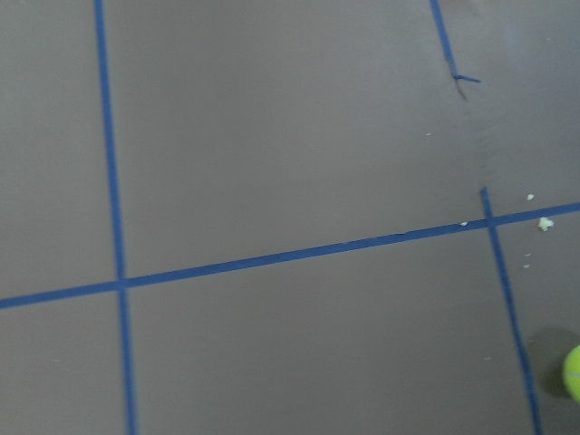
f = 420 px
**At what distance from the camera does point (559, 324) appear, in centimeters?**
Point (559, 324) sits about 45.5 cm away.

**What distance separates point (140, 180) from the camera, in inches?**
17.9 in, roughly.

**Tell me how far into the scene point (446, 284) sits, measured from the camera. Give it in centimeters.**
Estimated at 45.5 cm.

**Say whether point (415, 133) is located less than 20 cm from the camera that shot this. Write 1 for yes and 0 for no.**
0

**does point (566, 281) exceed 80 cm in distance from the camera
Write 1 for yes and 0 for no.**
0

